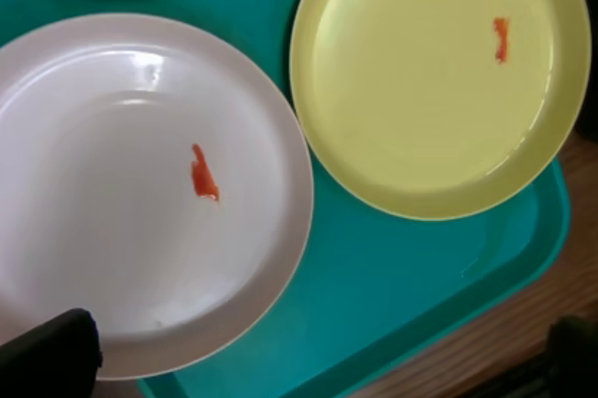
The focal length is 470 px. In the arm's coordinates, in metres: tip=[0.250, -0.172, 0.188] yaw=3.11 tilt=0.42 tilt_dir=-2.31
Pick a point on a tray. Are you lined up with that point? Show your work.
Tray: pixel (439, 298)
Going straight down, the gripper lands at: (230, 185)
Offset right in the image ≈ 0.143 m
Offset up in the image ≈ -0.088 m
Image right, in the arm's axes = (cos(yaw), sin(yaw)) = (cos(3.11), sin(3.11)) = (-1.000, 0.032)
Image up, in the arm's axes = (-sin(yaw), cos(yaw)) = (-0.032, -1.000)
Move = offset right × image right + offset up × image up = 0.143 × (-1.000, 0.032) + (-0.088) × (-0.032, -1.000) = (-0.140, 0.093) m
Goal = tip + move = (0.250, -0.172) + (-0.140, 0.093) = (0.110, -0.079) m
Distance to move = √((-0.140)² + 0.093²) = 0.168 m
Lined up (within 0.02 m)? 0.168 ≥ 0.02, so no
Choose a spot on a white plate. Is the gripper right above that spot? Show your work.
White plate: pixel (105, 189)
Going straight down, the gripper lands at: (230, 185)
Offset right in the image ≈ -0.066 m
Offset up in the image ≈ 0.000 m
Image right, in the arm's axes = (cos(yaw), sin(yaw)) = (cos(3.11), sin(3.11)) = (-1.000, 0.032)
Image up, in the arm's axes = (-sin(yaw), cos(yaw)) = (-0.032, -1.000)
Move = offset right × image right + offset up × image up = -0.066 × (-1.000, 0.032) + 0.000 × (-0.032, -1.000) = (0.066, -0.002) m
Goal = tip + move = (0.250, -0.172) + (0.066, -0.002) = (0.316, -0.174) m
Distance to move = √(0.066² + (-0.002)²) = 0.066 m
Lined up (within 0.02 m)? 0.066 ≥ 0.02, so no
